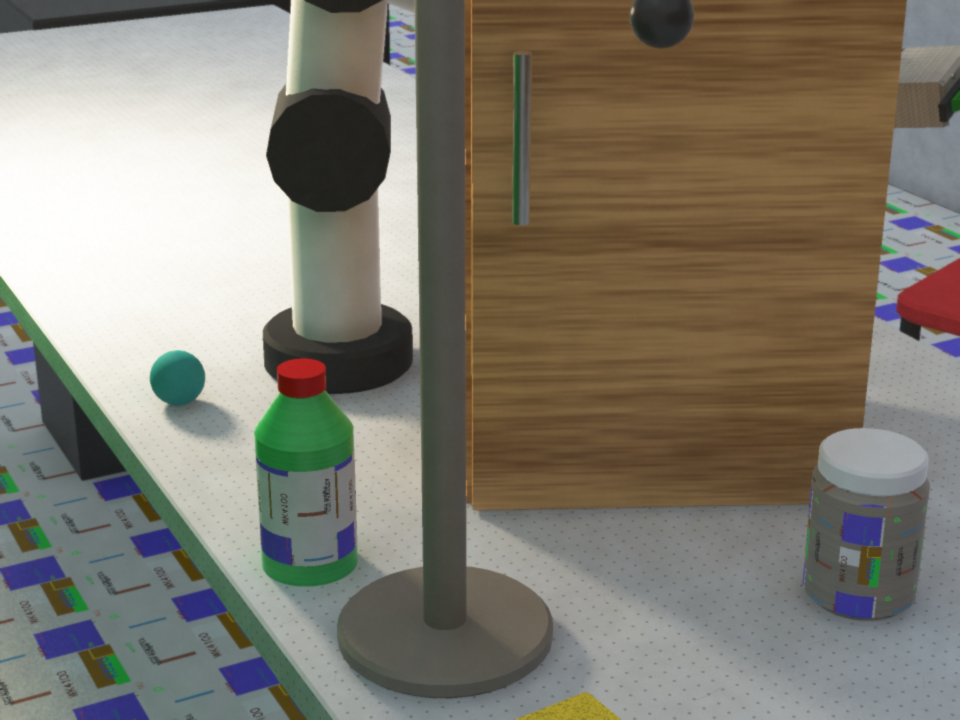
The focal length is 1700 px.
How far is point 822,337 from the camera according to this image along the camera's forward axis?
3.686 ft

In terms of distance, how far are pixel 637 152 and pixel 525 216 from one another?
85 millimetres

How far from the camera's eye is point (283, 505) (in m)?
1.059

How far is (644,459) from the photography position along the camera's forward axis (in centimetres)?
115.5

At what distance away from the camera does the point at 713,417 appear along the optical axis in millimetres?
1144

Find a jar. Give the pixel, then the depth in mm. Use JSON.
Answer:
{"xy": [866, 524], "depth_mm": 1012}

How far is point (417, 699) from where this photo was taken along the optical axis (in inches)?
38.18

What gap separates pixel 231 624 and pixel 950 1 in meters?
2.378

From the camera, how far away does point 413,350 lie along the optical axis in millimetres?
1421

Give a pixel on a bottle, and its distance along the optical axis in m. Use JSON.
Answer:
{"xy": [306, 481], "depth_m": 1.050}

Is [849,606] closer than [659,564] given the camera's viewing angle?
Yes

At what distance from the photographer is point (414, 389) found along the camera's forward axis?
1.350 meters

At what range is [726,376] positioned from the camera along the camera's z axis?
1132 millimetres

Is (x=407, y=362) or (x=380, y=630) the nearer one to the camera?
(x=380, y=630)

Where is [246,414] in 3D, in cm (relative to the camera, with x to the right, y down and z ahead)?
(-17.9, 4.2, 130.9)

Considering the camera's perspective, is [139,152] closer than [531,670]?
No

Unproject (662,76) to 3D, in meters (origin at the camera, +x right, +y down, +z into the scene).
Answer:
(0.112, -0.174, 1.047)

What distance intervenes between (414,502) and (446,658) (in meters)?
0.213

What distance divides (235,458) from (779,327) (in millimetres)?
405
